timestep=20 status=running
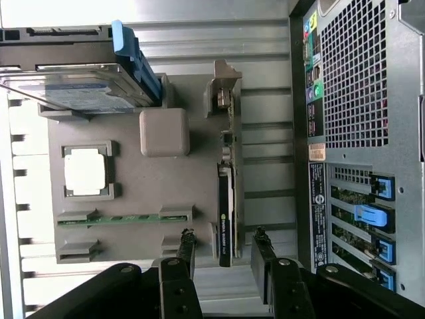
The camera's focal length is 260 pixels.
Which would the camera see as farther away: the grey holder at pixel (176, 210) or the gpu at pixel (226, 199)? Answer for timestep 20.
the grey holder
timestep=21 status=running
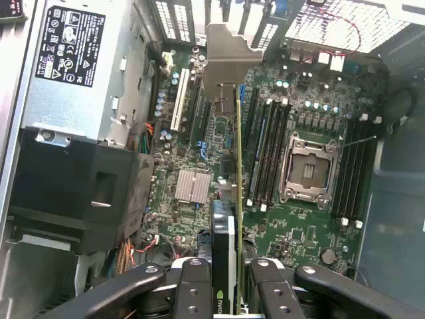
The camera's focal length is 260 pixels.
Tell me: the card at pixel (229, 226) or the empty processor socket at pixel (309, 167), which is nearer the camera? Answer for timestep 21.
the card
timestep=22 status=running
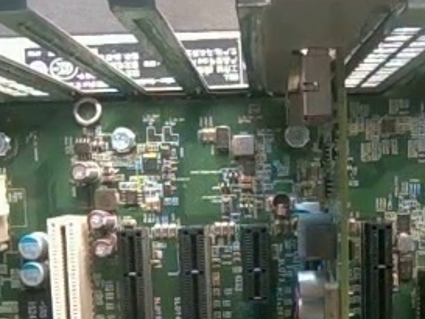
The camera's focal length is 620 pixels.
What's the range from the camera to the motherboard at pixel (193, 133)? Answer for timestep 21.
36.9 cm
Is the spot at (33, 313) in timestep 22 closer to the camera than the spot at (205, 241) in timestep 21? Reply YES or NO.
NO
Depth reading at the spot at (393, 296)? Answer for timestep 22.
20.2 cm
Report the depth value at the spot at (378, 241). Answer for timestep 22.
19.9 cm
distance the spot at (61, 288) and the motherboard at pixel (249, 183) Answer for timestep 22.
7.0 cm
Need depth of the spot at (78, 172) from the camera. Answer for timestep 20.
27.7 cm
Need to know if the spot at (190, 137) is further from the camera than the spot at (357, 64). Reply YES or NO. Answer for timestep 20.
YES
